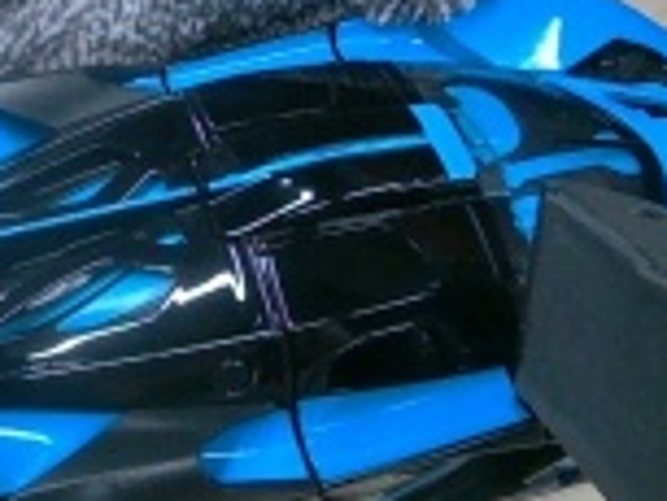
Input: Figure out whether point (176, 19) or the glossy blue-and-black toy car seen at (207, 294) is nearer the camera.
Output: It's the glossy blue-and-black toy car seen at (207, 294).
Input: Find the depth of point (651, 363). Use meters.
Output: Its depth is about 0.081 meters.
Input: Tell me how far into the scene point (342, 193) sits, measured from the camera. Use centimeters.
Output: Its depth is about 11.6 centimeters.
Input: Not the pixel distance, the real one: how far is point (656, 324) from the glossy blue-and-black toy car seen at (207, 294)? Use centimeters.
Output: roughly 4.6 centimeters
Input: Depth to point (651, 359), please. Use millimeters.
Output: 81 millimeters.
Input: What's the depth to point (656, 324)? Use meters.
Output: I'd estimate 0.080 meters.
